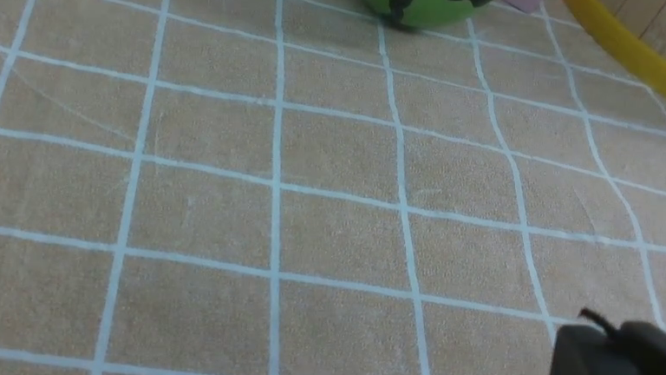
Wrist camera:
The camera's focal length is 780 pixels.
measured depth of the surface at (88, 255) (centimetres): 20.4
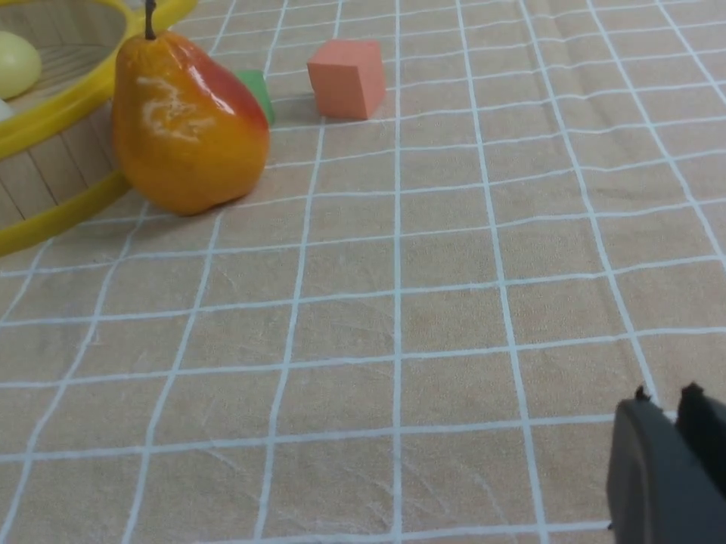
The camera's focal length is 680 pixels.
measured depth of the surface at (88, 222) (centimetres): 40.1
